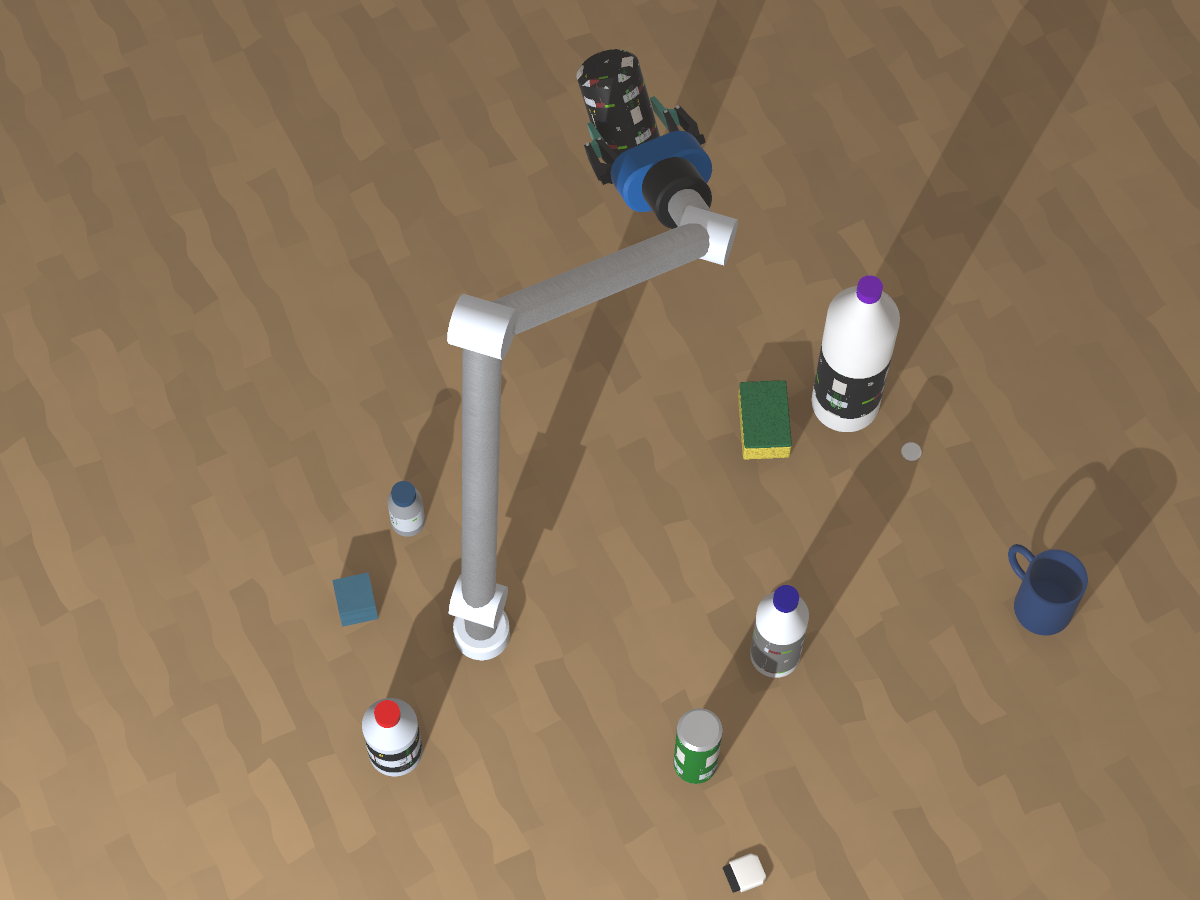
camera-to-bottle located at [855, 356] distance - 304 centimetres
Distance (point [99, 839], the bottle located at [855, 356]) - 108 centimetres
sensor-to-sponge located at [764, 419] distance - 320 centimetres
